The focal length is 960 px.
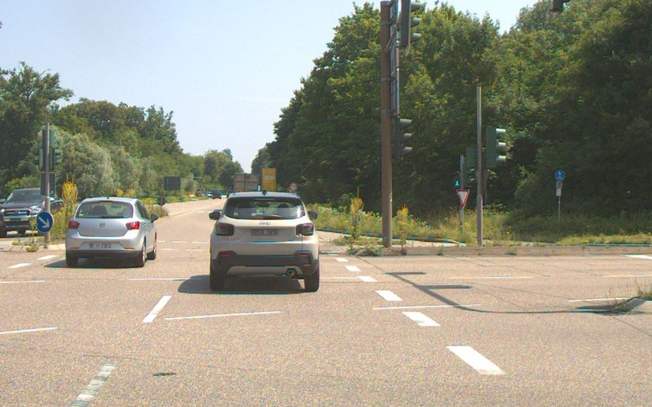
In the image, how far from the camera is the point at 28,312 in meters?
12.2

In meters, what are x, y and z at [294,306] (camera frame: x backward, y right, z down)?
(-13.20, -0.43, 1.35)

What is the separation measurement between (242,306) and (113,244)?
264 inches

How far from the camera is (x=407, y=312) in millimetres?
12618

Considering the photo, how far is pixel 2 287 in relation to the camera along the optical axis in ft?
50.5

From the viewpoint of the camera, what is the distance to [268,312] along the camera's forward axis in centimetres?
1234

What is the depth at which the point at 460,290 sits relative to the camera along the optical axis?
1571 cm

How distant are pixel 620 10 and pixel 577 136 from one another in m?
7.07

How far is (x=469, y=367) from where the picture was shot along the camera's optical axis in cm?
859

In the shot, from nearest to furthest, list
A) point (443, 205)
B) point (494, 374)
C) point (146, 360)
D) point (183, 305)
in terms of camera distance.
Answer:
point (494, 374)
point (146, 360)
point (183, 305)
point (443, 205)

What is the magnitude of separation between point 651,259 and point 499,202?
27.8 metres

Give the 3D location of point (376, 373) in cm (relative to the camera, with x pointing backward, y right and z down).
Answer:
(-828, 43, 139)

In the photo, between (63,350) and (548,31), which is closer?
(63,350)

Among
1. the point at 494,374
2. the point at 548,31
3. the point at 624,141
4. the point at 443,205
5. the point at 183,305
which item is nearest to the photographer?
the point at 494,374

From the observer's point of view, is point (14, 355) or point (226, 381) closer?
point (226, 381)

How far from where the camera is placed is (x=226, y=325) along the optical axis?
11022 millimetres

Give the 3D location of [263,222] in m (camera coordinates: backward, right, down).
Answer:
(-14.54, -0.95, 0.28)

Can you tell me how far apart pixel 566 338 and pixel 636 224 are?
31.1m

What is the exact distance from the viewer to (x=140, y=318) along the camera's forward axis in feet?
38.1

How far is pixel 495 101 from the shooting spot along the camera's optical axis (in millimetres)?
48905

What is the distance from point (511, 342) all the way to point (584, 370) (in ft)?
5.20

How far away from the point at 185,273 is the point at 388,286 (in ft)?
14.8

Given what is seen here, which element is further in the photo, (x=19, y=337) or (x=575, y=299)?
(x=575, y=299)
